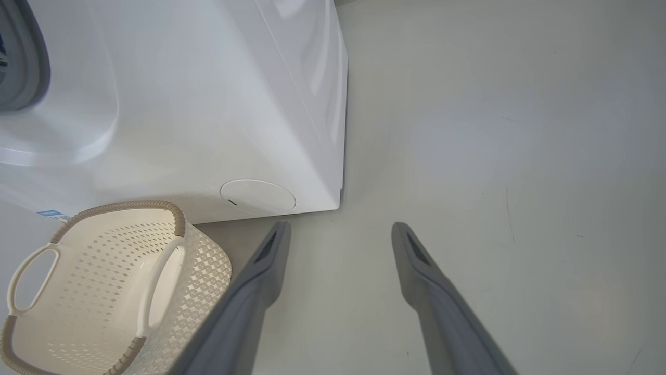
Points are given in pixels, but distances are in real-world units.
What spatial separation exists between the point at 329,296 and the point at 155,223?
0.957ft

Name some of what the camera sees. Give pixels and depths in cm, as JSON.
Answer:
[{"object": "round cap", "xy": [258, 197], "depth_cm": 36.5}, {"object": "basket", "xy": [125, 205], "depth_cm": 37.7}]

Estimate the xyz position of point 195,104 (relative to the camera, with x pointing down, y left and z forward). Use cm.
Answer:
(-7.3, 12.1, 22.4)

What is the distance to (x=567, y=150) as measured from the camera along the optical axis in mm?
353

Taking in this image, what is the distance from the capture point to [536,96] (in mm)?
417

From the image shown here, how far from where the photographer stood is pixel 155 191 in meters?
0.361

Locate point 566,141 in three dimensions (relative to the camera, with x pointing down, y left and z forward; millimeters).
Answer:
(-66, -341, 360)

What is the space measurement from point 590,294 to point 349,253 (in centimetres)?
27.5

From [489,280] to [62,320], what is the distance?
24.30 inches

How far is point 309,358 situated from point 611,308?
33.5cm

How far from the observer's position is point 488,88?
458 mm

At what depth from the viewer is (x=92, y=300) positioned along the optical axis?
0.414 metres

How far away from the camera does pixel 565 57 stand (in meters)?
0.442

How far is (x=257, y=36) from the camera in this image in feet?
0.653

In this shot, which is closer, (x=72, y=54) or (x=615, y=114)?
(x=72, y=54)

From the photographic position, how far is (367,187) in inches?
16.57

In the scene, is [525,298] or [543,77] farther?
[543,77]

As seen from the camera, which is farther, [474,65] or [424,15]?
[424,15]
